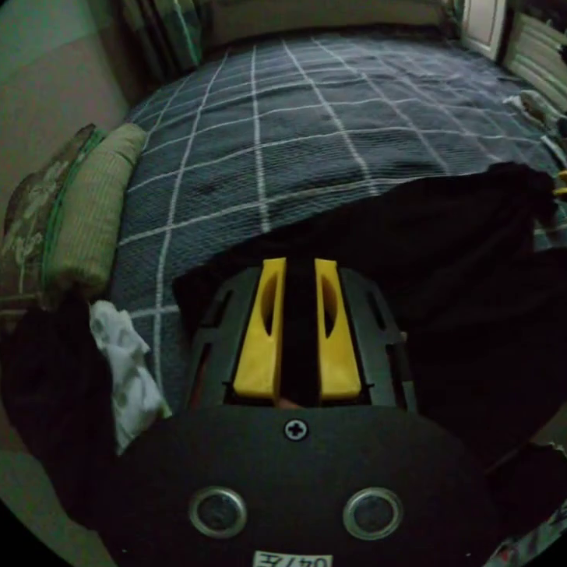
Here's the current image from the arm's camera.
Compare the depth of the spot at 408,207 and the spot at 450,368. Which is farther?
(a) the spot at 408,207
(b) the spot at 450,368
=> (a)
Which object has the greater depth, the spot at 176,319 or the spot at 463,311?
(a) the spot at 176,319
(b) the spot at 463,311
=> (a)
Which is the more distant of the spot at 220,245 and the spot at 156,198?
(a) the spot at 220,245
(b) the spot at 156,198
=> (b)
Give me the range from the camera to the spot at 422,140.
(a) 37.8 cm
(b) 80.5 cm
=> (a)
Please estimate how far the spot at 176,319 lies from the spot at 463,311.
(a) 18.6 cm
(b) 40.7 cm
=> (b)
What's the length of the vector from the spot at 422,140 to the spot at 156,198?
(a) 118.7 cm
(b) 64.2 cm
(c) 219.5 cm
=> (b)
